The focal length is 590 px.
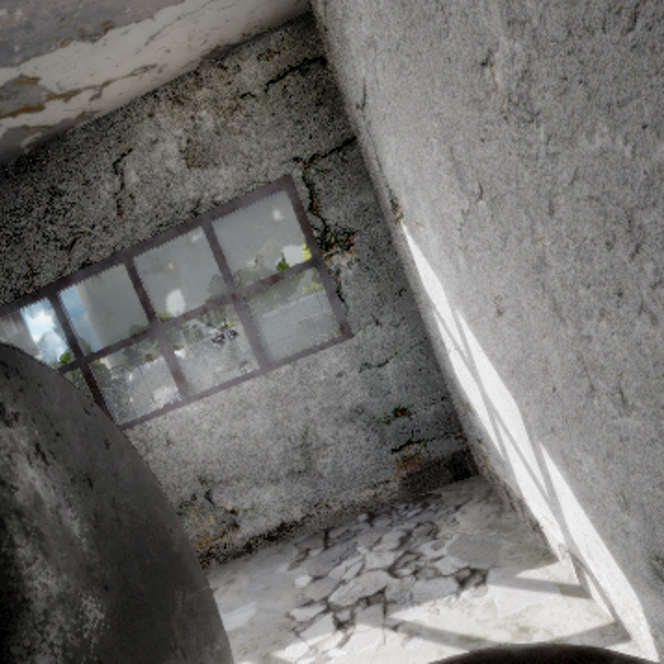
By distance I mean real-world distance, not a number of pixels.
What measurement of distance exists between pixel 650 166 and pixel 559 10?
0.73 metres

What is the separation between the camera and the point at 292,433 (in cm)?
896

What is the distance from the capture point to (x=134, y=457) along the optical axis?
12.1 feet

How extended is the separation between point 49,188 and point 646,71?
8.48 m

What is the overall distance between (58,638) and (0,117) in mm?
7304

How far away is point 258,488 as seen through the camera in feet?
29.5

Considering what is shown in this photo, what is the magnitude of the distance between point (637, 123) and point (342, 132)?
22.5 feet

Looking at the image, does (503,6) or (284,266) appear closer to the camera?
(503,6)

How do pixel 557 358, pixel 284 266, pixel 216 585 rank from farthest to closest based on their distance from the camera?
pixel 284 266
pixel 216 585
pixel 557 358

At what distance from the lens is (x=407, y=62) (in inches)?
194

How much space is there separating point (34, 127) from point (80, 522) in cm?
712

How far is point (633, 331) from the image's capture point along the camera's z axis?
112 inches

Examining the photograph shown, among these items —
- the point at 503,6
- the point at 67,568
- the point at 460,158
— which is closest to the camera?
the point at 67,568

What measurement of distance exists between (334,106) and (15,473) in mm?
7498

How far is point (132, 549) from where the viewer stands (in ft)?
10.3

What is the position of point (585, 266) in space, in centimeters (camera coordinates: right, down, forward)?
(120, -29, 311)

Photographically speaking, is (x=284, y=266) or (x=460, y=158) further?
(x=284, y=266)

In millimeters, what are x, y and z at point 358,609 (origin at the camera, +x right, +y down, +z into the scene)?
(300, 3029, 6163)

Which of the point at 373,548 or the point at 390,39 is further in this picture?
the point at 373,548

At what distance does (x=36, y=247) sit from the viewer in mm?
8803

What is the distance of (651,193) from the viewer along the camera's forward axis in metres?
2.38

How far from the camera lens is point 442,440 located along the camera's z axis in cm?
899

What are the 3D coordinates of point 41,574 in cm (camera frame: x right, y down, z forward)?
(-122, 102, 226)
